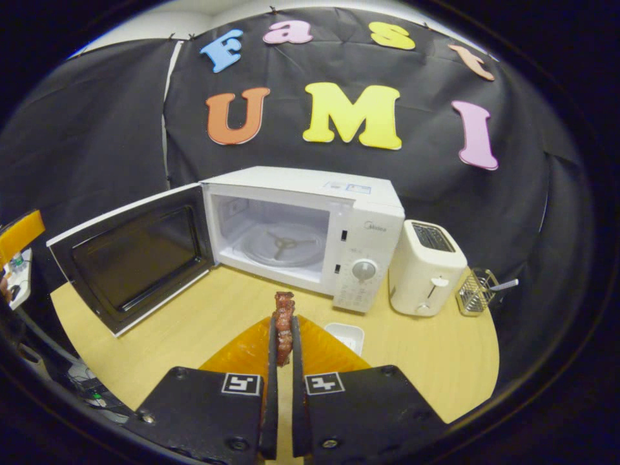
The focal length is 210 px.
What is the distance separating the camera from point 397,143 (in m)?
0.617

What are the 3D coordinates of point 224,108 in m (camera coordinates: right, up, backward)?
(-0.328, 0.598, -0.666)

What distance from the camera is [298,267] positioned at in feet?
1.589

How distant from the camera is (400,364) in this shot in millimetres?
276

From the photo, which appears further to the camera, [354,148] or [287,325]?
[354,148]

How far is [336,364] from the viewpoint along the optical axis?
7.9 cm

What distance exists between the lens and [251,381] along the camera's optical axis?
0.188ft

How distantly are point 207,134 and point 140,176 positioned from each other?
0.414 meters

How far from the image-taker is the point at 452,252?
378mm

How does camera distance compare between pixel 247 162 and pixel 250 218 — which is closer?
pixel 250 218

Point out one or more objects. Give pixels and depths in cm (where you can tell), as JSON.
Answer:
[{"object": "small wire rack", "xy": [478, 290]}, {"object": "white toaster", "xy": [425, 268], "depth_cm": 35.1}, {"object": "wooden table", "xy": [196, 322], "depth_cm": 33.1}, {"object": "bare glass turntable", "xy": [280, 244]}, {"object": "white microwave", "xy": [363, 213], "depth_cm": 30.8}, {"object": "little white dish", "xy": [345, 336], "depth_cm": 31.6}]

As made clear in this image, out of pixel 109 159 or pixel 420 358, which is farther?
pixel 109 159

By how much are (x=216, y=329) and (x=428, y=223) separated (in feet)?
1.959

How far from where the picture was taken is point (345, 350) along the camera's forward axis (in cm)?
9.3

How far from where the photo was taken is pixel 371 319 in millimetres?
391

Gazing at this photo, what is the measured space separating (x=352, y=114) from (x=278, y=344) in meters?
0.774

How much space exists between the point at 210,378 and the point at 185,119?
1045mm

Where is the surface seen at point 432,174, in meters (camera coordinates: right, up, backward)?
(0.437, 0.226, -0.612)
